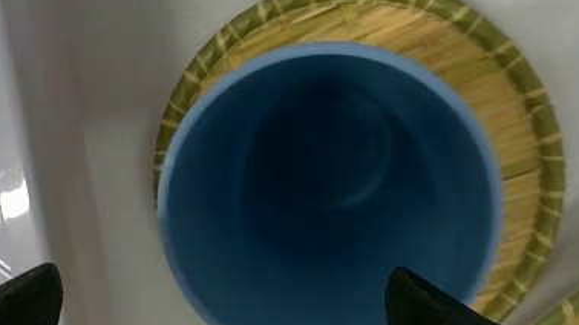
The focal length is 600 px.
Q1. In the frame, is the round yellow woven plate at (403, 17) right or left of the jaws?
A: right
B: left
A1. A

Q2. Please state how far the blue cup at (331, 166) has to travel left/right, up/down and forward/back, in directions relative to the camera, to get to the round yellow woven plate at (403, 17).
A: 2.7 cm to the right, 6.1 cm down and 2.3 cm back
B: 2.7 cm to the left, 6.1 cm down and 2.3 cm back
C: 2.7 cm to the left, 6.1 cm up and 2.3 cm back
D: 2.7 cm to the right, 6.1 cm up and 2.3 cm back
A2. D

